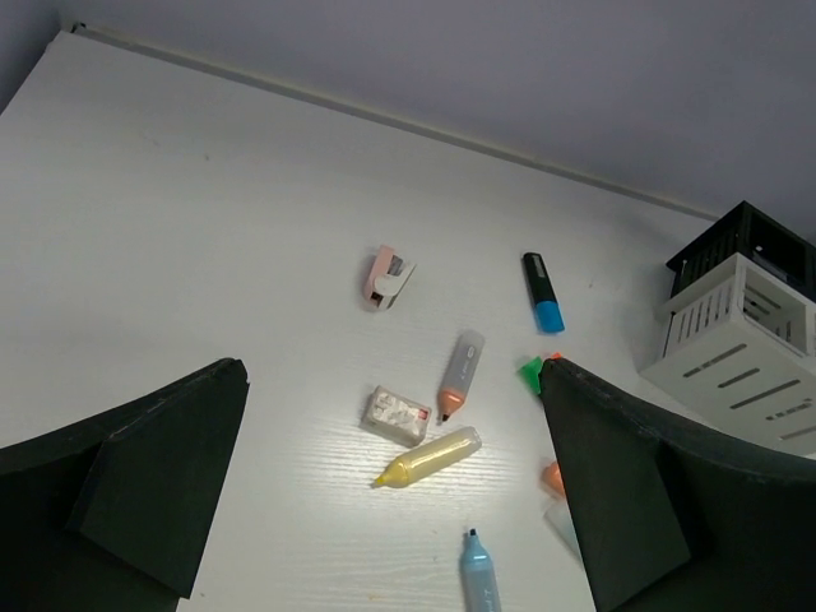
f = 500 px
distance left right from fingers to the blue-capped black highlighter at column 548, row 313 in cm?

15.7 to the right

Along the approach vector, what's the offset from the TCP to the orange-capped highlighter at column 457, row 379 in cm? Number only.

16.4

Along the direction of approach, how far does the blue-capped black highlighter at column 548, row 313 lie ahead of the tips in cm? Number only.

26.2

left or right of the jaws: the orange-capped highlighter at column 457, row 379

right

